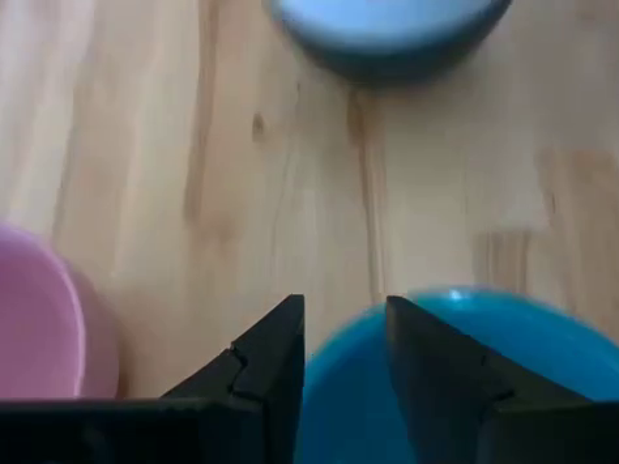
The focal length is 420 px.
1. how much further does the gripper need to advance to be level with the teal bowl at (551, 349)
2.4 inches more.
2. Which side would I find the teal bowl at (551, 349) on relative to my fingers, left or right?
I'm going with right.
